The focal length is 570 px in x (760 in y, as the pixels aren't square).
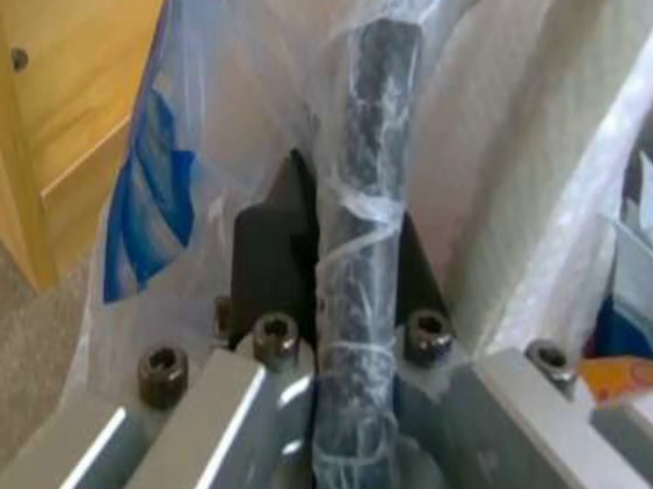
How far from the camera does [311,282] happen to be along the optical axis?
0.113 meters

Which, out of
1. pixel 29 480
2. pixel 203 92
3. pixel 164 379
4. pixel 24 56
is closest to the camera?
pixel 29 480

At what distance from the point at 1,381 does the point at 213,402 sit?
0.325m

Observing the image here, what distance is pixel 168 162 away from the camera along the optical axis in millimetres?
147

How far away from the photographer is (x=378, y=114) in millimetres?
98

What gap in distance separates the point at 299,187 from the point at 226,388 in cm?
4.8

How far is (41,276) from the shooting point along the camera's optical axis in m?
0.357

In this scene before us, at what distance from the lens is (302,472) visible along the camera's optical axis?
10.1cm

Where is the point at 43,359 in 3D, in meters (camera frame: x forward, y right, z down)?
(0.357, -0.184, 0.057)

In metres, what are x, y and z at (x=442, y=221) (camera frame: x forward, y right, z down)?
(0.140, 0.027, -0.004)

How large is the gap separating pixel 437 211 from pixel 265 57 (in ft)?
0.163

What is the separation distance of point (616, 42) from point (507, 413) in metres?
0.060

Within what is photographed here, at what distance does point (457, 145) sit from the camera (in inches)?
5.45

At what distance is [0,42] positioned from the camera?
218mm

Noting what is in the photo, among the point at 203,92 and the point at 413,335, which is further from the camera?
the point at 203,92

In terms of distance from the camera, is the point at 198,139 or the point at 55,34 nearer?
the point at 198,139

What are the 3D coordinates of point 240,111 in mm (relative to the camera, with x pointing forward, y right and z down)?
(137, -21, -24)

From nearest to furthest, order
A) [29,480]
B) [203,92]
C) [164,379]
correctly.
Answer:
1. [29,480]
2. [164,379]
3. [203,92]

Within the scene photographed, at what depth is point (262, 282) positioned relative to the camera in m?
0.110

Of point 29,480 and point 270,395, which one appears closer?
point 29,480

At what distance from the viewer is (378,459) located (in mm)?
97

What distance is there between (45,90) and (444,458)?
31.1 cm

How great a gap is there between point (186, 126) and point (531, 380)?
3.65 inches
